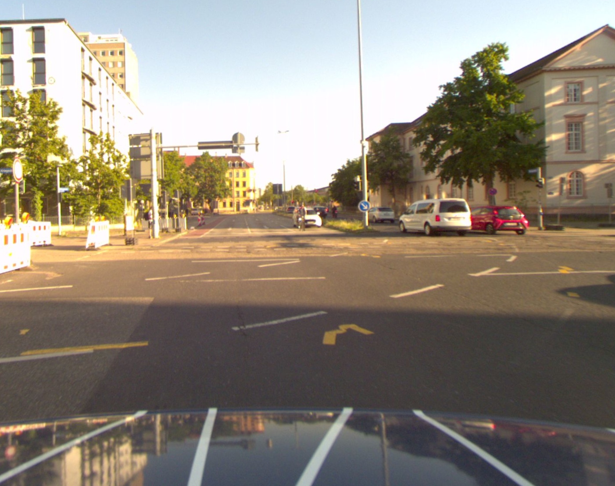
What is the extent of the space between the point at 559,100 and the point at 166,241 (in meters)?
35.5

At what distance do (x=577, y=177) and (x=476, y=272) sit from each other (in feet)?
115

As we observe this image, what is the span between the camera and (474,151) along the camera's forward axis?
37254 mm

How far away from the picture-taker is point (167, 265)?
10867mm

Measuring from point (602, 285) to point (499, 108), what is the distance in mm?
35703

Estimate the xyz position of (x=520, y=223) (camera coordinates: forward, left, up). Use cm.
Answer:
(2149, -935, 100)

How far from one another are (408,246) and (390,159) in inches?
1848

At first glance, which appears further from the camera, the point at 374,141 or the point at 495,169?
the point at 374,141

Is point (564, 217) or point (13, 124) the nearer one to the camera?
point (13, 124)

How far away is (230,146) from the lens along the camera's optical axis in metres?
21.6

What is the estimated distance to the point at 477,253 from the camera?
14094 mm

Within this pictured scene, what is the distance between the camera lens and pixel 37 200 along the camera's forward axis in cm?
2691

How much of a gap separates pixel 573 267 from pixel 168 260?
34.2ft

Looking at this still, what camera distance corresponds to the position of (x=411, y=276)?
9.42 metres

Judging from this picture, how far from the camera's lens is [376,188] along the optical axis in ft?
207

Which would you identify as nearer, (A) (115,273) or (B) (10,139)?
(A) (115,273)

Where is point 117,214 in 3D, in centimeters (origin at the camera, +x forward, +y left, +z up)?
(3369, 1755, 247)

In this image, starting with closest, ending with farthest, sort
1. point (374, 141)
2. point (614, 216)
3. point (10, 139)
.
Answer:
point (10, 139), point (614, 216), point (374, 141)

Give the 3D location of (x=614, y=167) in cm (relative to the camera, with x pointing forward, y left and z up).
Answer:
(3960, -2419, 648)

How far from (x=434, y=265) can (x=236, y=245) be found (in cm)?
826

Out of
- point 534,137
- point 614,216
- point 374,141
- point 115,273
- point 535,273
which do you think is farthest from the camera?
point 374,141

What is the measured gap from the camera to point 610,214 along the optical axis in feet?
121

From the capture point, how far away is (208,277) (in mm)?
8615
